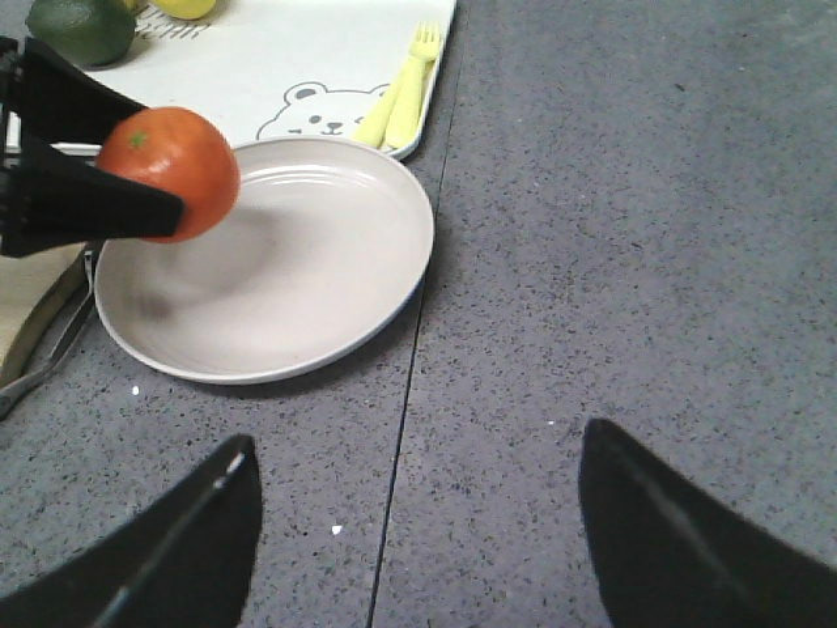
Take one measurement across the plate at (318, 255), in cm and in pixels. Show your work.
Actual size ~ 19.1 cm
Opposite edges: (141, 360), (405, 170)
Size in pixels = sqrt((405 - 141)**2 + (360 - 170)**2) = 325 px
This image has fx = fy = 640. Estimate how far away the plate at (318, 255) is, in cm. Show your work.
Distance = focal length * actual size / size in pixels = 640 * 19.1 / 325 = 37.6 cm
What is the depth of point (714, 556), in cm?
7.2
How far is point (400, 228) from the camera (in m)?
0.40
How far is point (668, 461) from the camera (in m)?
0.30
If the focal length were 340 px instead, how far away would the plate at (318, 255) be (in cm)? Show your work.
Distance = focal length * actual size / size in pixels = 340 * 19.1 / 325 = 20.0 cm
